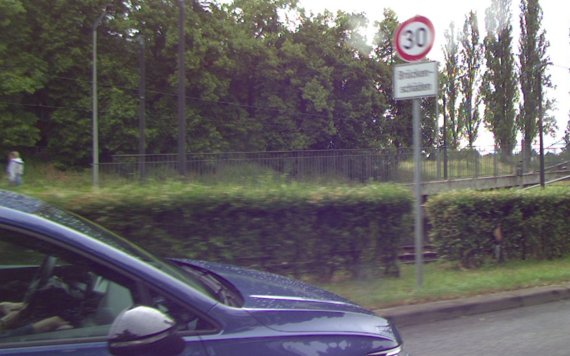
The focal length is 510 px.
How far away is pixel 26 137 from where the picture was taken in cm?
3104

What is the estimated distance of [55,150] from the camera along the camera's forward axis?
33.2 metres

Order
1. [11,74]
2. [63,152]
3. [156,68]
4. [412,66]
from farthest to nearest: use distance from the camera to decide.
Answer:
1. [156,68]
2. [63,152]
3. [11,74]
4. [412,66]

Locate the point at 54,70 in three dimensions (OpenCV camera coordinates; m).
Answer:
(-14.26, -6.45, 32.94)

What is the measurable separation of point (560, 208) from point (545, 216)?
0.48 metres

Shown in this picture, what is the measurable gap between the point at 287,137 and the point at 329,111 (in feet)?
13.1

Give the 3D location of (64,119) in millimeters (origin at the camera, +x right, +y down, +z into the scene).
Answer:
(-13575, -3510, 32856)

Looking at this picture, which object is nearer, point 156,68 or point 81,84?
point 81,84

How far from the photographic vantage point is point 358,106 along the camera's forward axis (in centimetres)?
4332

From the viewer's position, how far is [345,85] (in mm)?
44675

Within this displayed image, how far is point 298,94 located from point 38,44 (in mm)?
19532

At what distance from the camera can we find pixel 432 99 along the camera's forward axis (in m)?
6.35

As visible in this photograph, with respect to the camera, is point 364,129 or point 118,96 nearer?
point 118,96

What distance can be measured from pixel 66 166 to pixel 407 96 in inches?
1193

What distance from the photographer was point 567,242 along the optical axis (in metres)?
9.99

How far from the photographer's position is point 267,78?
4204 cm

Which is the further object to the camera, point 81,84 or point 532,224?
point 81,84

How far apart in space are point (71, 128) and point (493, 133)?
62564 millimetres

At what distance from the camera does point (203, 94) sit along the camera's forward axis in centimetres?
3548

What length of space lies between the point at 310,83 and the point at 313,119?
276cm

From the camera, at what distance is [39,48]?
3546cm

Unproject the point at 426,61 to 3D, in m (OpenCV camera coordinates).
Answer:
(1.82, -1.44, 6.39)

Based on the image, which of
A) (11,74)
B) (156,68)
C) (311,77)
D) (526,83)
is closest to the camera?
(11,74)
